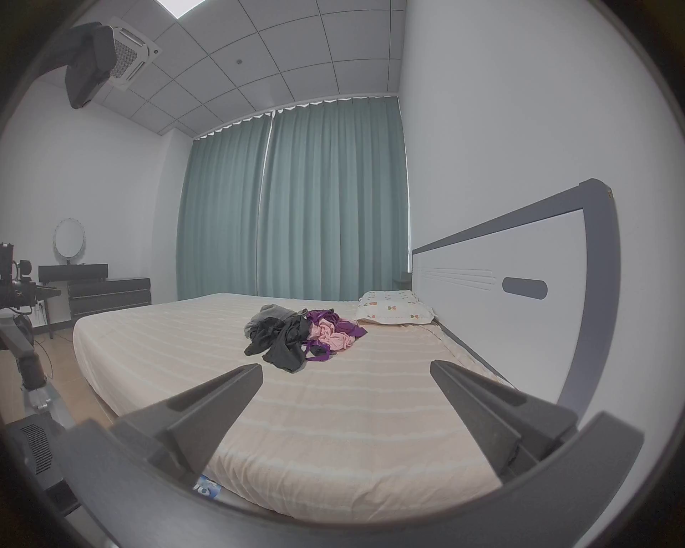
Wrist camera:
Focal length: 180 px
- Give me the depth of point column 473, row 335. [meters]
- Close to 0.530 meters.
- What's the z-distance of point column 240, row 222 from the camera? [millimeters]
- Somewhere near 2100 millimeters.
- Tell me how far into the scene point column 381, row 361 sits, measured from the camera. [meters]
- Around 0.565 meters.
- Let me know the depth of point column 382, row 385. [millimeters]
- It's roughly 434 millimeters from the lens.
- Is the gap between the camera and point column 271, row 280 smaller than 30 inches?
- No
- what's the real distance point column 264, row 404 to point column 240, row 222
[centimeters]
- It's about 228.0 centimeters.
